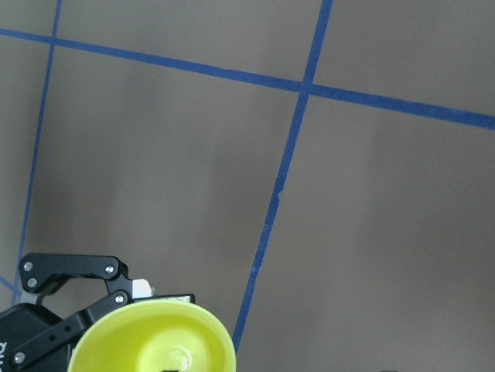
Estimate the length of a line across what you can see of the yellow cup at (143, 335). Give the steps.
Physical span ≈ 7.4 cm
Edge pixels: (84, 335), (228, 335)
Span in the image = 228 - 84 = 144 px
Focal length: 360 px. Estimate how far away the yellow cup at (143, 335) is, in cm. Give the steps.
Depth = focal length × physical span / span in the image = 360 × 7.4 / 144 = 18.5 cm
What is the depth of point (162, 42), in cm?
41.4
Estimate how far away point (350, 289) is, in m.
0.318
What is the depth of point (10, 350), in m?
0.189
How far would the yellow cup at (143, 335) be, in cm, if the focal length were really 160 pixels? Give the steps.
Depth = focal length × physical span / span in the image = 160 × 7.4 / 144 = 8.2 cm
